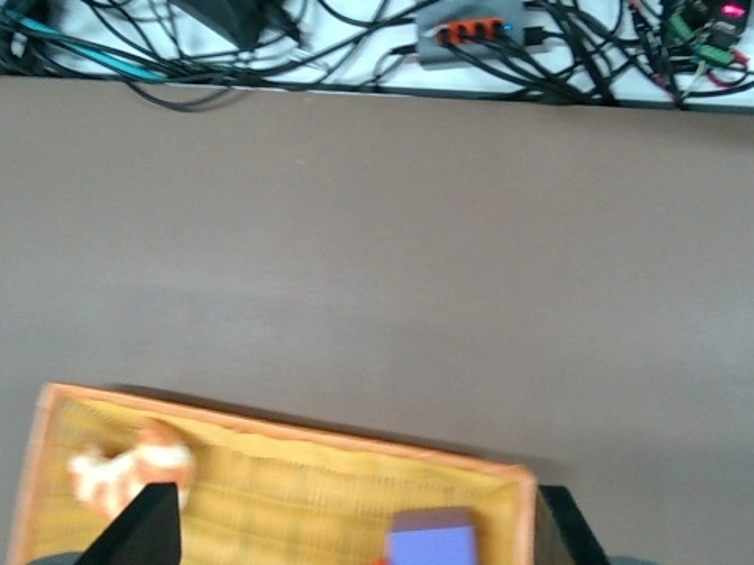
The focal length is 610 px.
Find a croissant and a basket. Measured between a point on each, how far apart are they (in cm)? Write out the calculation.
Croissant: at (106, 484), depth: about 49.3 cm
Basket: at (291, 504), depth: about 51.8 cm
Difference across the image: about 14.9 cm
Depth difference = 51.8 - 49.3 = 2.5 cm
Straight-line distance = sqrt(difference across the image^2 + depth difference^2) = sqrt(14.9^2 + 2.5^2) = 15.1 cm
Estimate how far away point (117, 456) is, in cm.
53.3
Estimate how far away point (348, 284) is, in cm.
53.8
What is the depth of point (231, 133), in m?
0.566
